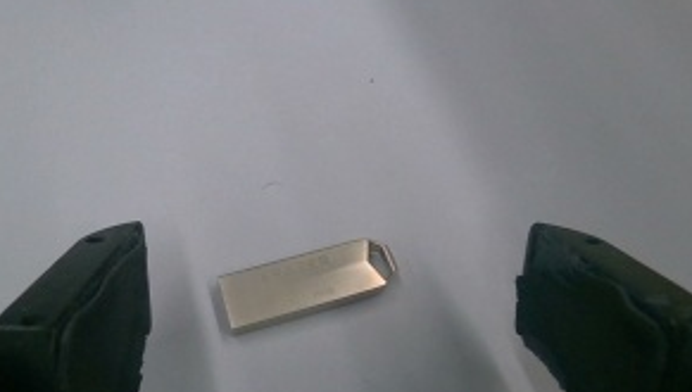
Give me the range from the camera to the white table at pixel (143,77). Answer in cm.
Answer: About 13.8 cm from the camera.
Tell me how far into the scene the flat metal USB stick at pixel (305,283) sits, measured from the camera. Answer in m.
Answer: Estimated at 0.113 m.
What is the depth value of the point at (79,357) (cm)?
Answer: The depth is 6.0 cm.
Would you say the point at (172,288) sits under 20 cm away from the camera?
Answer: Yep.
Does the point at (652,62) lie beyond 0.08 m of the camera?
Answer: Yep.
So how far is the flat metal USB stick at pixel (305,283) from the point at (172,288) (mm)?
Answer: Straight line: 29 mm.
